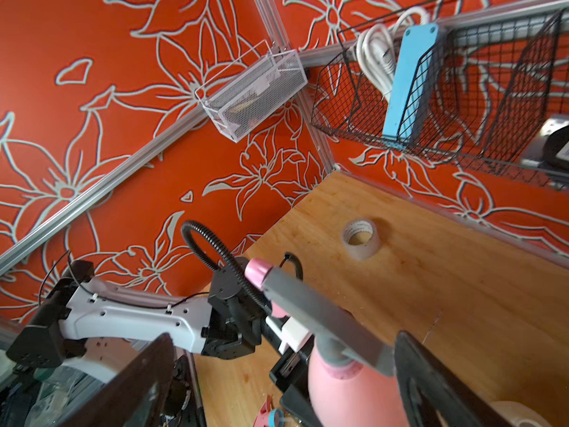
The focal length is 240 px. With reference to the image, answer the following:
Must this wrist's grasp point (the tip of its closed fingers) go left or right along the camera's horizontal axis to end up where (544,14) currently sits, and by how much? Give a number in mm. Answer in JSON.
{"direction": "right", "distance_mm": 285}

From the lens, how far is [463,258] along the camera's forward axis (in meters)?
0.507

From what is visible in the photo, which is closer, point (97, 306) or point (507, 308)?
point (97, 306)

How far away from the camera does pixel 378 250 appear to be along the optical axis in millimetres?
614

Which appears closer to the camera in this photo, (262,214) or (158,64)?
(158,64)

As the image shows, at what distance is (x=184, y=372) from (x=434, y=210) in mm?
754

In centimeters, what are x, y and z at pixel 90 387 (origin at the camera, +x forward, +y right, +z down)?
(76.9, -61.5, 51.4)

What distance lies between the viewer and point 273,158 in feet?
2.761

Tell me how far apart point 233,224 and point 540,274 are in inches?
30.54

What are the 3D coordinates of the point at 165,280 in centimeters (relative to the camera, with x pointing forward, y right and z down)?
(81.0, -40.2, 20.9)

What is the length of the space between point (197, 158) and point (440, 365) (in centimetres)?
74.1

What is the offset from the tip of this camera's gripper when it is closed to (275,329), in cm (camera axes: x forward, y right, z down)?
(16.0, -1.1, 6.6)

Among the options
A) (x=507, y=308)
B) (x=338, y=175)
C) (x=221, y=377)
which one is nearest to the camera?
(x=507, y=308)

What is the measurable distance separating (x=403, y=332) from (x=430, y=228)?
1.912 feet

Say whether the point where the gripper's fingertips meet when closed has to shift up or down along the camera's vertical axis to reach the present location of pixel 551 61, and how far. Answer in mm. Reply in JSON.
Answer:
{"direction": "up", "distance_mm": 213}

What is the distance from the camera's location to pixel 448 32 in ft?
1.079

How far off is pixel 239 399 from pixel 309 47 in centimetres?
82.4

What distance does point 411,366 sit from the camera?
8.3cm

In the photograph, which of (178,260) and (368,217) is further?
(178,260)

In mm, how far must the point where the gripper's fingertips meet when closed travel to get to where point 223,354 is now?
307

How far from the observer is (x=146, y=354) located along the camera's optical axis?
0.081 metres

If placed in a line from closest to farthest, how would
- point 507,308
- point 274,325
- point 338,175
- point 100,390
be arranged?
point 100,390, point 274,325, point 507,308, point 338,175

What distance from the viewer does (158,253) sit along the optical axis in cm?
76.5

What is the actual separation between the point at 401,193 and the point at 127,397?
0.760 meters

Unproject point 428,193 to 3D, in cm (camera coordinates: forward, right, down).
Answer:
(62.8, 38.0, -5.0)

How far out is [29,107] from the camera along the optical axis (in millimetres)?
512

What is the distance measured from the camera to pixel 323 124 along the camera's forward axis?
0.820 m
